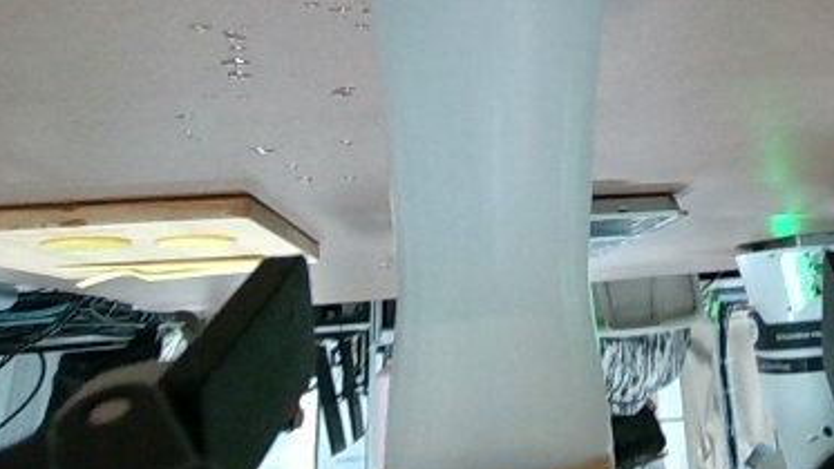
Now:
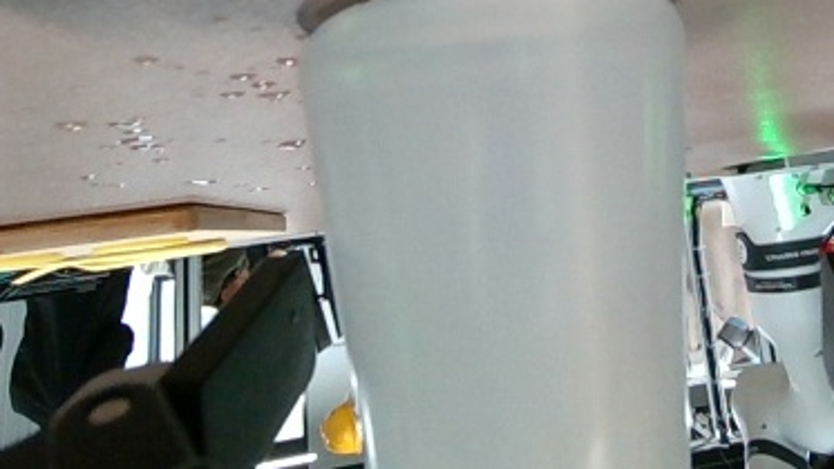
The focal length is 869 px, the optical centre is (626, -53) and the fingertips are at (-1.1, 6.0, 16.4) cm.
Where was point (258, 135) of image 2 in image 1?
[319, 73]
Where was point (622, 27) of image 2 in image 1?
out of view
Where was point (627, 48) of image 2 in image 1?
out of view
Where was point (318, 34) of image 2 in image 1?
out of view
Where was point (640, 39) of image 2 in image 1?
out of view
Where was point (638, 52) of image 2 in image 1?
out of view
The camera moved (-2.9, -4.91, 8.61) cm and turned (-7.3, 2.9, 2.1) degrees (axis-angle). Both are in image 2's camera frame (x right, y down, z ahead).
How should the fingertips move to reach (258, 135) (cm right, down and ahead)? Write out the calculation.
Same point in image 1: (319, 73)
Lens distortion: small
Without the rotation = (319, 73) rotated by (7.3, -2.9, -2.1) degrees = (275, -25)
Disparity in y = -25 - 135 = -160 px
Pixels from centre = -25 - (-53) = 28 px
Depth = (focal length · move down - pixels from centre · move ahead) / disparity = (869 · (-4.91) - 28 · 8.61) / (-160) = (-4266.79 - 241.08) / (-160) = -4507.87 / (-160) = 28.2 cm
Right of the camera ≈ -12.1 cm
Down from the camera ≈ 6.1 cm
Offset = (right, down, depth) - fingertips = (-12.1, 6.1, 28.2) - (-1.1, 6.0, 16.4) = (-11.0, 0.1, 11.8) cm
Is that point where the fingertips would close? no
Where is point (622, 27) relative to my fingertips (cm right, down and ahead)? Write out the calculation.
Same point in image 1: out of view, so can't triangulate
Estimated depth ≈ 14.6 cm
Right of the camera = (x - centre x) · depth / focal length = (622 - 626) · 14.6 / 869 = -0.1 cm
Down from the camera = (y - centre y) · depth / focal length = (27 - (-53)) · 14.6 / 869 = 1.3 cm
Offset = (right, down, depth) - fingertips = (-0.1, 1.3, 14.6) - (-1.1, 6.0, 16.4) = (1.0, -4.7, -1.8) cm
Is that point where the fingertips would close? no
